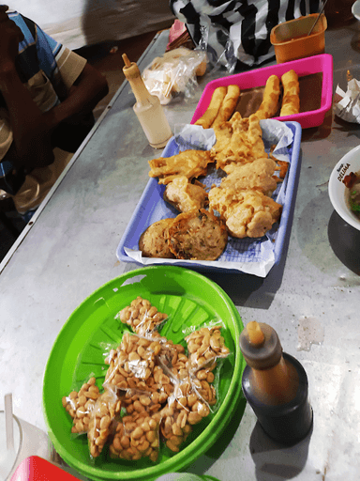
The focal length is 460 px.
**Is the fried food platter at (234,248) more than 100 millimetres wide, edge to edge? Return a boolean.**
true

**For this image, determine the depth of the pink plastic crate at (279,70).**
It's about 936 millimetres away.

**how long is the fried chicken piece at (245,210)**
Probably 103 millimetres.

**Tell me which of the fried chicken piece at (245,210) and the condiment bottle at (275,385) is more distant from the lens.**
The more distant is the fried chicken piece.

**is the condiment bottle at (275,385) over 52 millimetres wide
Return a boolean.**
true

**How much is the width of the fried chicken piece at (245,210)?**
73 millimetres wide.

**Please compute the straight-line distance between the pink plastic crate at (279,70) and the fried chicken piece at (245,210).**
It comes to 405 millimetres.

